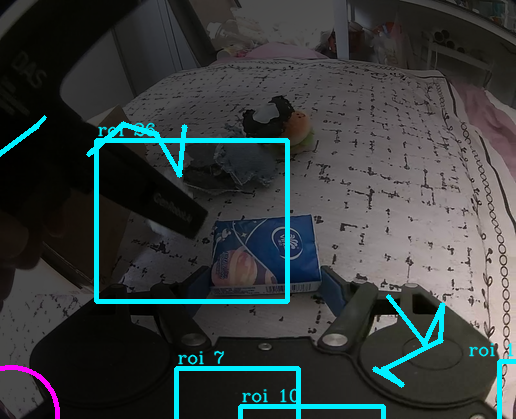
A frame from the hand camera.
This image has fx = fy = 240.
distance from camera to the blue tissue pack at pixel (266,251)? 5.5 inches
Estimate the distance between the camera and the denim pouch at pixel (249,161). 8.1 inches
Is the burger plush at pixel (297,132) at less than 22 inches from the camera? yes
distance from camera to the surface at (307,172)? 8.9 inches
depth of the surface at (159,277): 6.9 inches
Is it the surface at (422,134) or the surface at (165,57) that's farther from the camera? the surface at (165,57)
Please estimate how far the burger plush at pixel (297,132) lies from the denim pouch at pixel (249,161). 2.4 inches
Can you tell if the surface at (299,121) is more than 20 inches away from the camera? no
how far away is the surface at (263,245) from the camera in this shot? 5.6 inches
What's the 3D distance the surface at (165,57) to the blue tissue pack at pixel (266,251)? 59.3 inches
